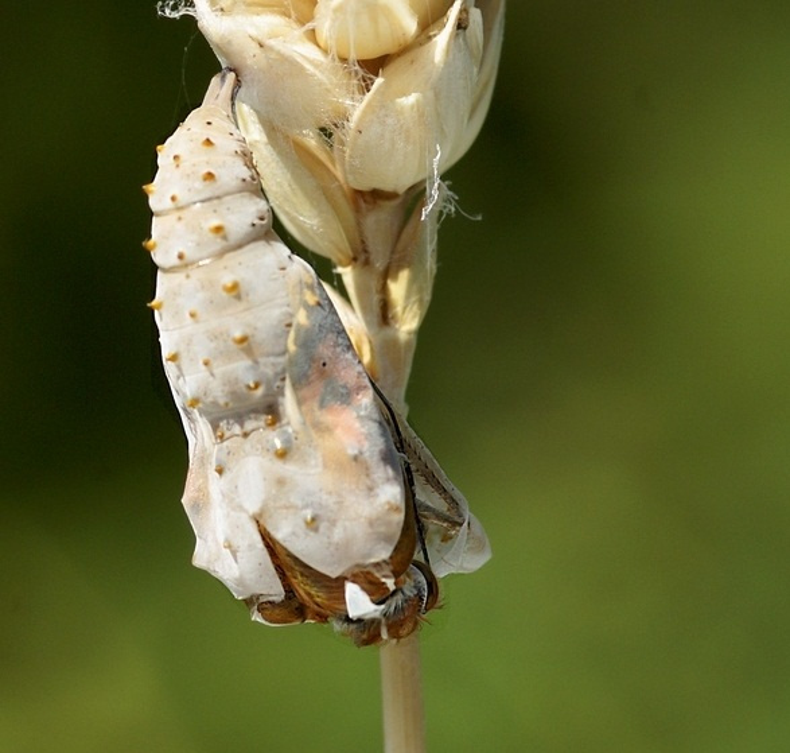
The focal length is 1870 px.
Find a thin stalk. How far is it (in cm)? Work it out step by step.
Position in the image: (395, 389)
Endpoints: (378, 200), (407, 749)
Size in the image = sqrt((407 - 378)^2 + (749 - 200)^2) = 550 px
True size: about 2.3 cm
Distance from the camera = focal length * true size / size in the image = 1870 * 2.3 / 550 = 7.8 cm
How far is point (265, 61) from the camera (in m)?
0.08
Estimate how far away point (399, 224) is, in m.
0.08
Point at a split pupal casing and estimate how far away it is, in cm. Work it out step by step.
Position in the image: (271, 399)
Endpoints: (186, 120), (360, 641)
Size in the image = sqrt((360 - 186)^2 + (641 - 120)^2) = 549 px
True size: about 2.1 cm
Distance from the camera = focal length * true size / size in the image = 1870 * 2.1 / 549 = 7.2 cm
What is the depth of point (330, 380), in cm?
7.3
